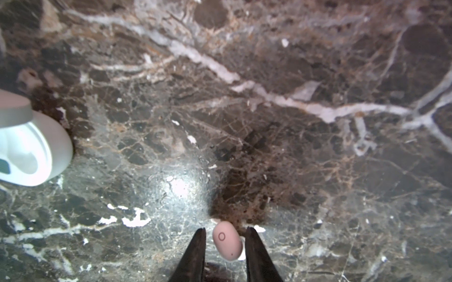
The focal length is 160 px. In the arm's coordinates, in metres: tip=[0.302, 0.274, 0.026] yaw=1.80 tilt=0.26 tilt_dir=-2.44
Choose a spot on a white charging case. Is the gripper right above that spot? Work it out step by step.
White charging case: at (36, 149)
Going straight down, the gripper lands at: (222, 236)
Gap right in the image ≈ -0.096 m
Gap up in the image ≈ 0.051 m
Image right, in the arm's axes = (cos(yaw), sin(yaw)) = (cos(1.80), sin(1.80)) = (-0.227, 0.974)
Image up, in the arm's axes = (-sin(yaw), cos(yaw)) = (-0.974, -0.227)
Move = gap right · image right + gap up · image up = -0.096 · (-0.227, 0.974) + 0.051 · (-0.974, -0.227) = (-0.028, -0.105) m
Goal = tip + move = (0.302, 0.274) + (-0.028, -0.105) = (0.274, 0.169) m
Distance to move = √((-0.028)² + (-0.105)²) = 0.109 m
Lined up (within 0.02 m)? 0.109 ≥ 0.02, so no
